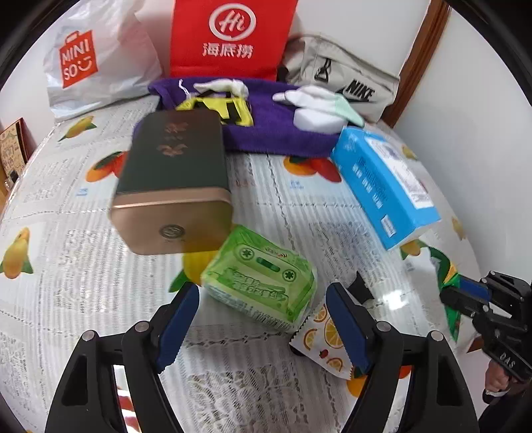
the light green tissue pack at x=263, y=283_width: 7.4 centimeters
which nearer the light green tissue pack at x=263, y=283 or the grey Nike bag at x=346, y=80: The light green tissue pack
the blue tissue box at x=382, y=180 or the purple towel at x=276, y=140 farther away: The purple towel
